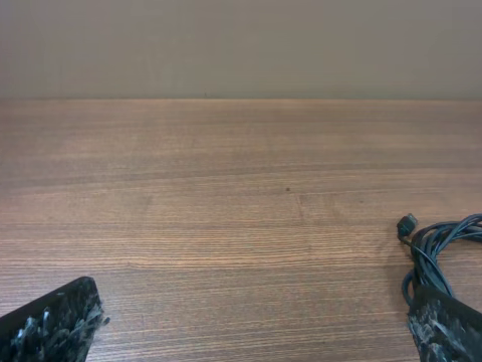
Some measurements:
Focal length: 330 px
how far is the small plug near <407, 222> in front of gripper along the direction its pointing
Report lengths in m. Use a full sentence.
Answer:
The along-axis distance from the fingertips to the small plug near <407, 222> works out to 0.204 m.
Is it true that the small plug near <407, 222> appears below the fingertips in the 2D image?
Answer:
No.
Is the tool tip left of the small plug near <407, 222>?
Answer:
yes
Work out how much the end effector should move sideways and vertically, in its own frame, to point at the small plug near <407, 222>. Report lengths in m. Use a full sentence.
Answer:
Move the gripper 0.148 m to the right and 0.108 m down.
